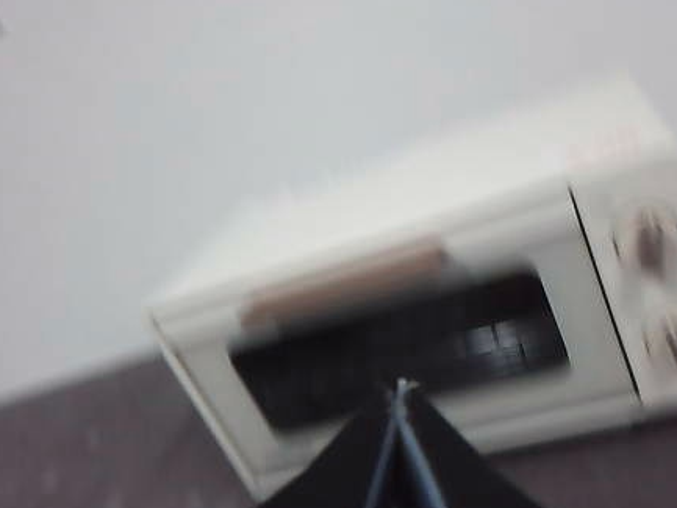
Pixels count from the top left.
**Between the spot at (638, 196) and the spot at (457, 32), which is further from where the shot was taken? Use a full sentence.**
Depth comparison of the spot at (457, 32) and the spot at (638, 196): the farther is the spot at (457, 32).

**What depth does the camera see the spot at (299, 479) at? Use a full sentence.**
Measured from the camera, the spot at (299, 479) is 9.4 cm away.

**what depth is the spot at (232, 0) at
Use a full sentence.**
The picture puts the spot at (232, 0) at a depth of 78.6 cm.

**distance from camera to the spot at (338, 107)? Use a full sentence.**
The distance from the camera to the spot at (338, 107) is 81.4 cm.

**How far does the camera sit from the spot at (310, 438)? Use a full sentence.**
The spot at (310, 438) has a depth from the camera of 51.2 cm.

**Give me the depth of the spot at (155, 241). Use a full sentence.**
The distance between the lens and the spot at (155, 241) is 91.9 cm.

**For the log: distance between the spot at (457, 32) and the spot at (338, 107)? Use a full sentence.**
The straight-line distance between the spot at (457, 32) and the spot at (338, 107) is 15.7 cm.

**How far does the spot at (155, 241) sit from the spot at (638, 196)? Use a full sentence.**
The Euclidean distance from the spot at (638, 196) to the spot at (155, 241) measures 66.8 cm.

